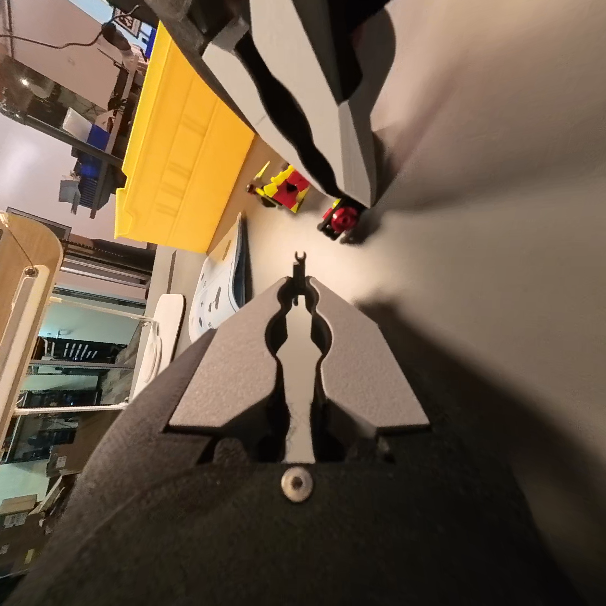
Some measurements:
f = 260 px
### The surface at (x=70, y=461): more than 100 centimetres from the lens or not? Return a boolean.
True

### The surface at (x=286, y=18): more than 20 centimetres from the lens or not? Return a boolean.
False

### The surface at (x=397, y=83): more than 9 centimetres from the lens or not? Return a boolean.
True

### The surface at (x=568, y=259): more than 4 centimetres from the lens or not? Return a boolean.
True

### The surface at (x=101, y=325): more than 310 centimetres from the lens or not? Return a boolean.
True

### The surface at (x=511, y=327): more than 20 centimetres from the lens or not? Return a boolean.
False

